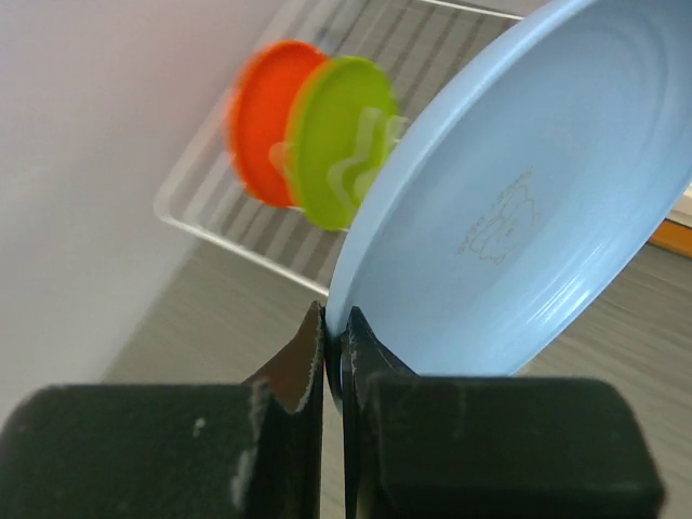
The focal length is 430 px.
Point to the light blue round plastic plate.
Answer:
[519,207]

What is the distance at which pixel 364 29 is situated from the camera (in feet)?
1.670

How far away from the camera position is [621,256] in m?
0.218

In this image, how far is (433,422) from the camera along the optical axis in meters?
0.033

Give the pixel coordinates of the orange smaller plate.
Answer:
[261, 123]

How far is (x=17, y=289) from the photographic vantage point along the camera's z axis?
34.8 centimetres

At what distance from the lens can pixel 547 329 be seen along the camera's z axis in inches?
9.10

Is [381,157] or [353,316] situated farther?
[381,157]

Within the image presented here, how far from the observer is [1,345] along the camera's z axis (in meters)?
0.358

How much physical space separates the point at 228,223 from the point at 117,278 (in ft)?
0.407

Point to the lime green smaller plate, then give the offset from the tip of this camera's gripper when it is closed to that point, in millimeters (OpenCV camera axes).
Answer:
(341, 142), offset (-2, -125, 229)

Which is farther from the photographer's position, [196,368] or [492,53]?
[196,368]

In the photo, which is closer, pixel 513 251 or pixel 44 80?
pixel 513 251

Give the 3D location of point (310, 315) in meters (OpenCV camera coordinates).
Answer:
(-0.011, 0.016, 0.128)

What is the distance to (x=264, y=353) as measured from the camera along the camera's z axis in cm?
40.9

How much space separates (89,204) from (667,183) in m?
0.416

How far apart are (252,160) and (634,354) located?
0.362m

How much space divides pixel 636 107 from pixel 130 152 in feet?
1.252

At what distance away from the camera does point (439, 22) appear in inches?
19.35

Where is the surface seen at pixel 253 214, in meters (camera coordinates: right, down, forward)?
(-0.101, -0.051, 0.459)
